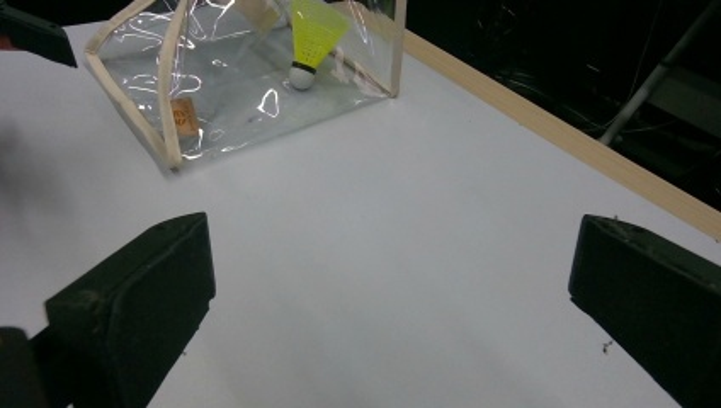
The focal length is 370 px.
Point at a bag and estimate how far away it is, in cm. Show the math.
Position in the image: (221, 72)
Endpoints: (101, 84), (398, 84)
Span in the image = 398 − 101 = 297 px
Physical span ≈ 29.4 cm
Depth = focal length × physical span / span in the image = 370 × 29.4 / 297 = 36.6 cm
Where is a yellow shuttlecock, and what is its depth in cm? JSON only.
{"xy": [318, 21], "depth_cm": 37.0}
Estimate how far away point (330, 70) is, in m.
0.43
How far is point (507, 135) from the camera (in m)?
0.39
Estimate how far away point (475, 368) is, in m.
0.22
